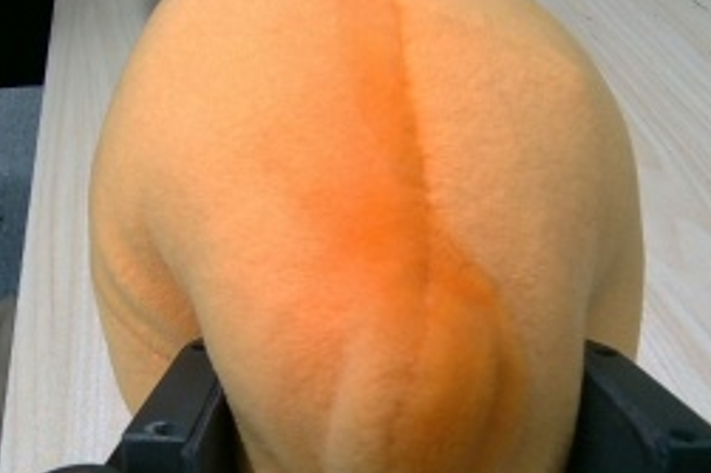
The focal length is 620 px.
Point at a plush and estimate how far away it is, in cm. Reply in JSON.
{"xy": [366, 199], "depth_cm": 6.8}
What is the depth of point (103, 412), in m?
0.199
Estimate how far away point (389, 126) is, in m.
0.068
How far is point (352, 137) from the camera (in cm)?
6.8
